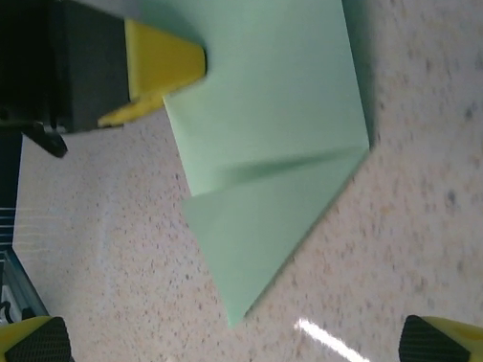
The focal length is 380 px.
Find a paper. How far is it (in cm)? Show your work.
Position in the image: (271, 135)
Opposite edges: (180, 152), (362, 113)
Span in the image = √((362 − 180)² + (152 − 113)²) = 186 px
Real span ≈ 9.6 cm
Depth = focal length × real span ÷ span in the image = 380 × 9.6 ÷ 186 = 19.6 cm
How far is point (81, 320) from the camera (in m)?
0.43
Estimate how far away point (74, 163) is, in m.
0.47
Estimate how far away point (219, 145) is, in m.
0.20
